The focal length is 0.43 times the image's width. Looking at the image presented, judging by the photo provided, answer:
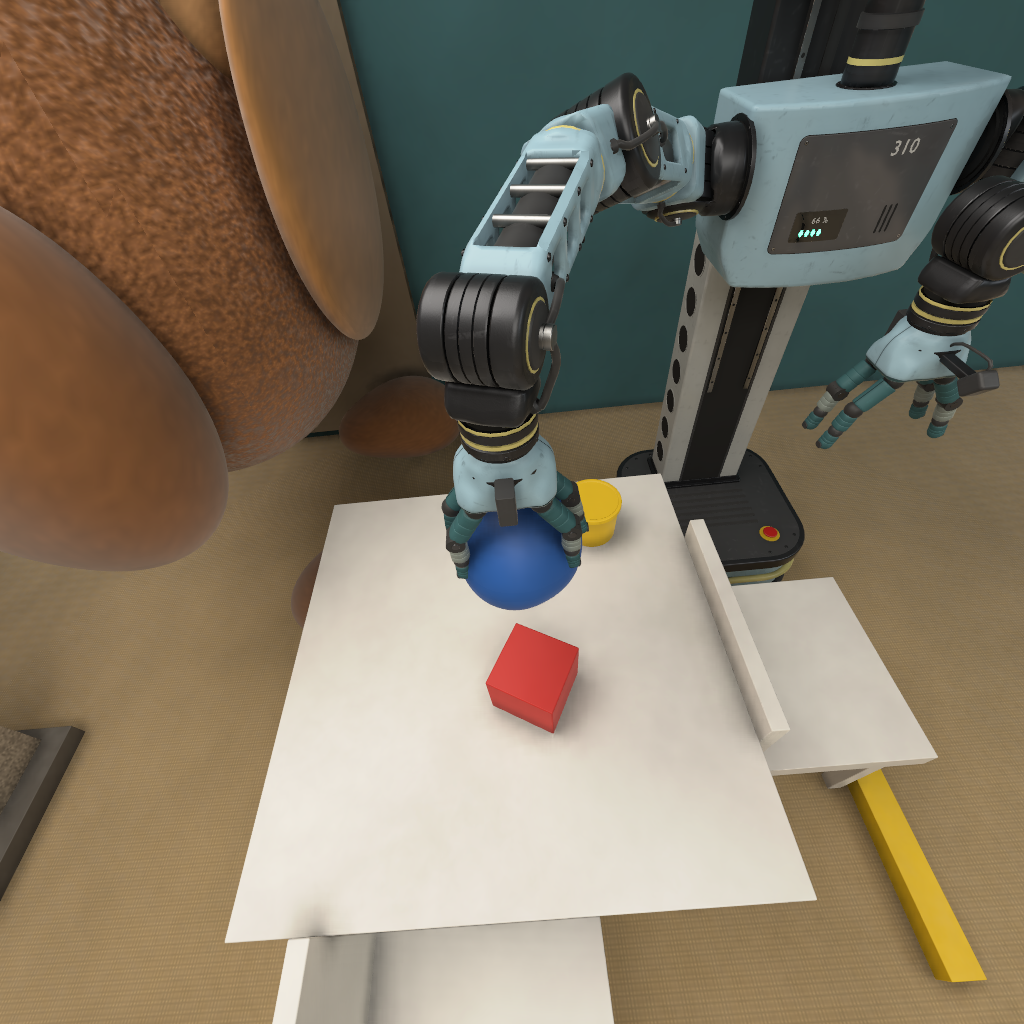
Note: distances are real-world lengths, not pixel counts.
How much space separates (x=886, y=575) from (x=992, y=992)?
34.97 inches

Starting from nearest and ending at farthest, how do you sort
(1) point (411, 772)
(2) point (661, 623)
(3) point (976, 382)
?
1. (3) point (976, 382)
2. (1) point (411, 772)
3. (2) point (661, 623)

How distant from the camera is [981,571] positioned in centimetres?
136.3

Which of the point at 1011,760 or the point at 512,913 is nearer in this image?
the point at 512,913

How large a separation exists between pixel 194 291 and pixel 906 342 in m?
0.85

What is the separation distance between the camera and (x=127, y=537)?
609mm

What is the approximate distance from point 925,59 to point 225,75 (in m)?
1.64

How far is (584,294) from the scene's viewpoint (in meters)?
1.62

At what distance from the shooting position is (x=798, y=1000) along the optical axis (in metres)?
0.85

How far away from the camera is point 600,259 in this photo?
1534mm

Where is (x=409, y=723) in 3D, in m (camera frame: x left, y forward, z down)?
(0.154, 0.714, 0.317)

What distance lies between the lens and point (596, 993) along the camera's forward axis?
653 mm

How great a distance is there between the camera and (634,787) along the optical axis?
636 mm

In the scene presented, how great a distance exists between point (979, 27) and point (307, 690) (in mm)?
2127

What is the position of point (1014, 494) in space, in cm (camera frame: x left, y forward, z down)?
(-161.4, 152.8, -5.6)

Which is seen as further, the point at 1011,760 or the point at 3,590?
the point at 3,590

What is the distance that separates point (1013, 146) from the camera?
63.3 cm

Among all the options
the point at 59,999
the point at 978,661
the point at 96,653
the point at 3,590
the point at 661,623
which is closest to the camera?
the point at 661,623

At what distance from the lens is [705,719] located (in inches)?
26.91

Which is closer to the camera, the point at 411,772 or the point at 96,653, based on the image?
the point at 411,772

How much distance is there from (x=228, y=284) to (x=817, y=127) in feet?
2.62

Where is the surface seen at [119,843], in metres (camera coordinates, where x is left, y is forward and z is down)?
(0.906, 1.098, 0.765)

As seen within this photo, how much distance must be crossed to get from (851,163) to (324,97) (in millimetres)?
775
